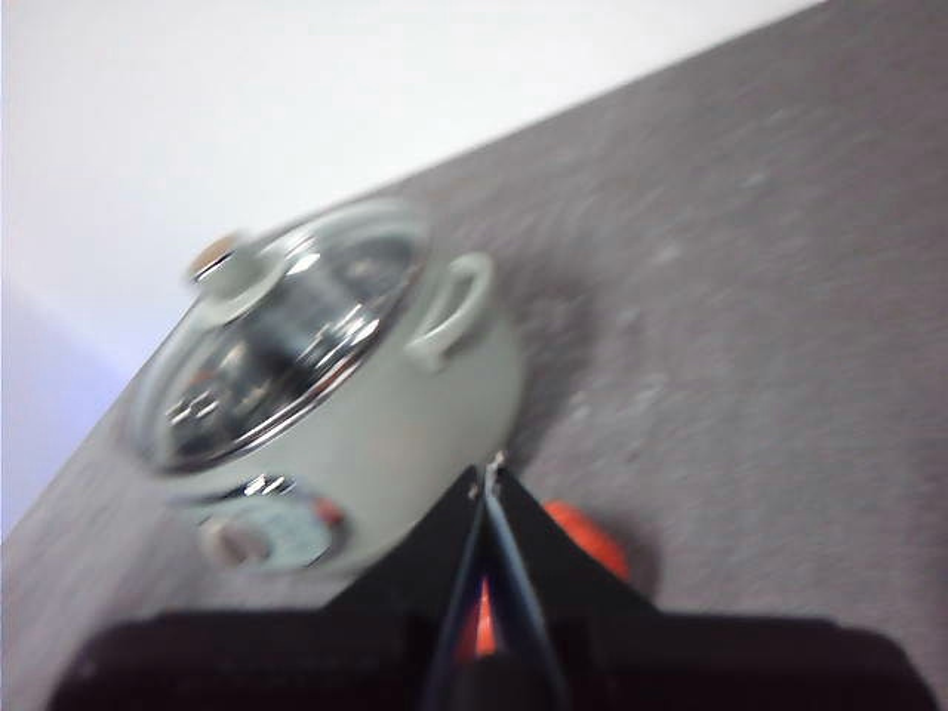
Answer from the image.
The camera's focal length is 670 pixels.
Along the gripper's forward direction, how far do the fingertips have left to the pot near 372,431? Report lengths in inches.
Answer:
7.8
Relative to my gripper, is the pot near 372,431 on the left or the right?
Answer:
left
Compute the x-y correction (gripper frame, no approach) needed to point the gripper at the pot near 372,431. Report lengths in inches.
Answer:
left 2.3, then down 3.7
